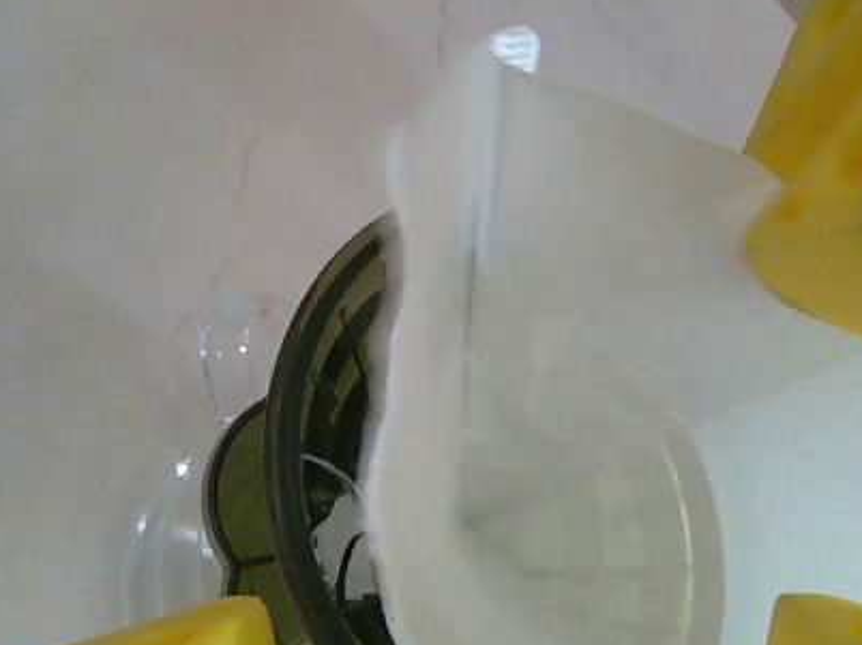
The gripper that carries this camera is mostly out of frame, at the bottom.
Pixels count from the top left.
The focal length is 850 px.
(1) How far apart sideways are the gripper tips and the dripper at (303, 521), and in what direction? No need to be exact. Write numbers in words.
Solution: left by three centimetres
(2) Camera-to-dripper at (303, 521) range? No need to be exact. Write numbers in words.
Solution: twelve centimetres
